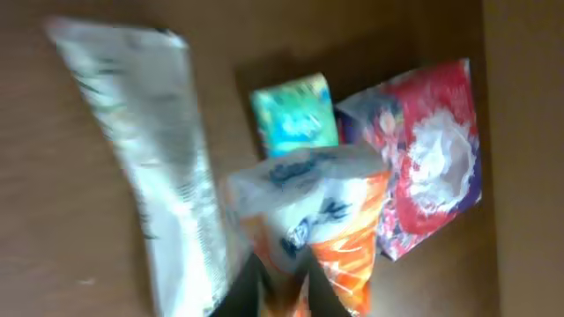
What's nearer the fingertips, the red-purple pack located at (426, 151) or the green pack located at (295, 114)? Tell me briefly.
Looks like the green pack.

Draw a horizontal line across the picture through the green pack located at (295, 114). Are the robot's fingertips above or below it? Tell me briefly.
In the picture, the robot's fingertips are below the green pack located at (295, 114).

